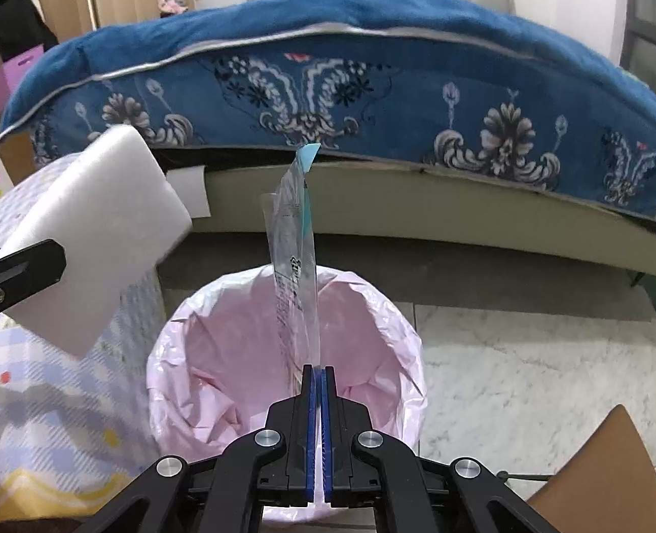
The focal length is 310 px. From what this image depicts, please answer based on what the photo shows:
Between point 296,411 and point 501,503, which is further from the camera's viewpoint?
point 296,411

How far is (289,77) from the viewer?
358 mm

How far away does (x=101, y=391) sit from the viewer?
168 millimetres

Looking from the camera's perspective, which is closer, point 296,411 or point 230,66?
point 296,411

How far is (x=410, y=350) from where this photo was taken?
0.923ft

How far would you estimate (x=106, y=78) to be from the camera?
0.32 meters

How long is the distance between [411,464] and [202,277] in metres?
0.71

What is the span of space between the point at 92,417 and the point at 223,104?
16.00 inches

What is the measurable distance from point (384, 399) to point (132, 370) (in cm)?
26.5

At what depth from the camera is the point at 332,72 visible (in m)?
0.35

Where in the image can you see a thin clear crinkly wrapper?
[296,259]

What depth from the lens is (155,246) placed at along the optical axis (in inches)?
5.71

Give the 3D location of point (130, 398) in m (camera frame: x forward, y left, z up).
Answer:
(0.202, 0.163, -0.104)

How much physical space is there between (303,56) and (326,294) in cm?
30.4

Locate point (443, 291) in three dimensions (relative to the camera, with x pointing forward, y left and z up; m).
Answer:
(0.676, -0.263, -0.052)

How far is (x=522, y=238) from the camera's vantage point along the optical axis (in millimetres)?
560

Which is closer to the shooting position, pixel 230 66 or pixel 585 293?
pixel 230 66

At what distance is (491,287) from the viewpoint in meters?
0.68
